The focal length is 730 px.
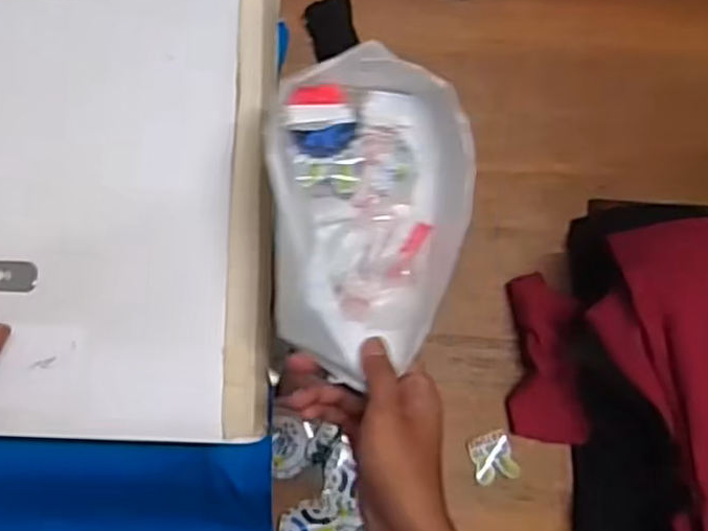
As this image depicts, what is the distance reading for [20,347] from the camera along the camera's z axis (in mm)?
518

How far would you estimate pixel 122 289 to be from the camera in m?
0.543

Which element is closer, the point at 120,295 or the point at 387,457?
the point at 387,457

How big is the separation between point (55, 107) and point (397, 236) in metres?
0.286

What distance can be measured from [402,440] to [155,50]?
352mm

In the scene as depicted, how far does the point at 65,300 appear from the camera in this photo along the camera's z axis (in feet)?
1.743

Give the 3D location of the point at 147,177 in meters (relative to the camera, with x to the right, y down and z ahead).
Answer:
(-0.163, -0.071, 0.559)

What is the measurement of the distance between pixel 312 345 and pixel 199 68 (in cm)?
24.3

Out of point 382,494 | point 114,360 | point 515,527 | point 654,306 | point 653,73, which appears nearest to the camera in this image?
point 382,494

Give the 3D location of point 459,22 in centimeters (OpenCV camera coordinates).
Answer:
(10.3, -25.7, 82.0)

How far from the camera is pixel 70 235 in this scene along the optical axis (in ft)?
1.767

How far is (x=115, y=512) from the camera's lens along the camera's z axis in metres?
0.661

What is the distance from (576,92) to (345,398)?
47.4cm

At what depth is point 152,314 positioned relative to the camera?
0.548m

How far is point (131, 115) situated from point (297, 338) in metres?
0.226

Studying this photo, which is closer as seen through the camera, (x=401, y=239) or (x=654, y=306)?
(x=401, y=239)

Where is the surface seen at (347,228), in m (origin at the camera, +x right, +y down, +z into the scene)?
(-0.008, -0.027, 0.539)

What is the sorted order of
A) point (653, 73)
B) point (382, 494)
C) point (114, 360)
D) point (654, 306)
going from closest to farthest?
1. point (382, 494)
2. point (114, 360)
3. point (654, 306)
4. point (653, 73)

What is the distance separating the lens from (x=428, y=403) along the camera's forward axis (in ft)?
1.663

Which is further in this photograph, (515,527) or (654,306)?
(515,527)

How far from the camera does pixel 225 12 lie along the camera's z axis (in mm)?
587

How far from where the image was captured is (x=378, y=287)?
0.556 m

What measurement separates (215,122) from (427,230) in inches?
7.22
